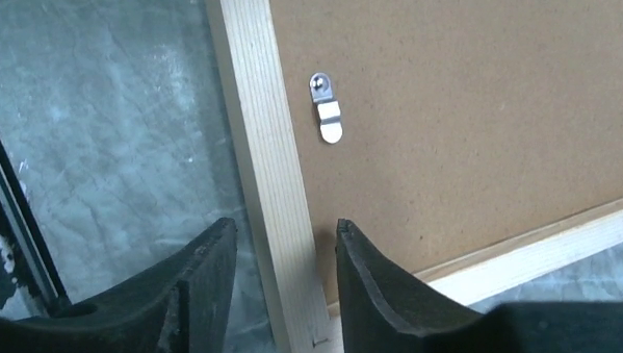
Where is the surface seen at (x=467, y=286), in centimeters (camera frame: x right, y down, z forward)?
(5.8, 4.1, 16.8)

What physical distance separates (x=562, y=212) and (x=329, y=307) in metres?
0.12

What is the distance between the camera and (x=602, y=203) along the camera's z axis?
20.7cm

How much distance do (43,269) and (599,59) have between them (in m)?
0.24

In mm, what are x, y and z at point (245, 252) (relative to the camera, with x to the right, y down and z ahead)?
(-23, 26, 156)

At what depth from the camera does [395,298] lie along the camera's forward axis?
82 millimetres

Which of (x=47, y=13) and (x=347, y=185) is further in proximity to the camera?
(x=347, y=185)

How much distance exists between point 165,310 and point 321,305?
7.8 cm

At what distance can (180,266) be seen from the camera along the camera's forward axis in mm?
99

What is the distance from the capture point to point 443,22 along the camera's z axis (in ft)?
0.57

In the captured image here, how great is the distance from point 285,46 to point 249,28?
0.02m

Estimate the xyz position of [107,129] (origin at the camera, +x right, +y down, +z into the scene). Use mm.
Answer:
(-63, -14, 138)

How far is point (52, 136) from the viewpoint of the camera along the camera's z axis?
0.13m

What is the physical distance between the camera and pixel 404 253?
0.17 metres

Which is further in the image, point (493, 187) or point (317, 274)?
point (493, 187)

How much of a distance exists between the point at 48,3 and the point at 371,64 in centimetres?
10.6

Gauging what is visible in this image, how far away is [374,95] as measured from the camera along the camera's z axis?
0.16 meters

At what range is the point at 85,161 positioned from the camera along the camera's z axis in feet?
0.45

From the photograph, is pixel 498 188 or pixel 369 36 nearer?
pixel 369 36

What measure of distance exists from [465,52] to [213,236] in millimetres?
123

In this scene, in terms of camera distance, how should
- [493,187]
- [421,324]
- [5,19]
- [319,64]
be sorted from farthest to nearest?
[493,187], [319,64], [5,19], [421,324]

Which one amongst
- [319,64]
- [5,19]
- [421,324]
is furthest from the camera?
[319,64]

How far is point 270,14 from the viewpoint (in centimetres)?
14.9
